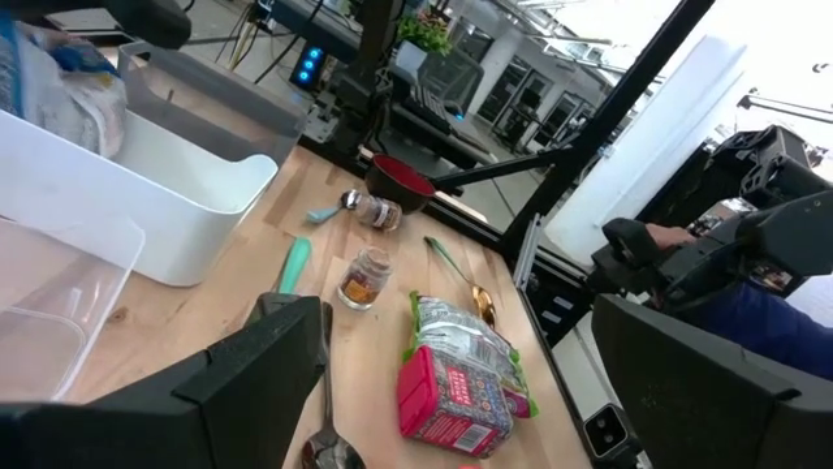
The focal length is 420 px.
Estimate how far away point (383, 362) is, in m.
0.39
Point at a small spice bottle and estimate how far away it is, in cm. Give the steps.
Pixel: (362, 282)
Endpoints: (349, 306), (381, 250)
Apparent span = √((381 - 349)² + (306 - 250)²) = 64 px
True span ≈ 6.7 cm
Depth = focal length × true span / apparent span = 420 × 6.7 / 64 = 44.0 cm
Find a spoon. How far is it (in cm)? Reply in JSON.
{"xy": [319, 450], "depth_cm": 27.3}
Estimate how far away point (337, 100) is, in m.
0.70
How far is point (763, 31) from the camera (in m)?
3.31
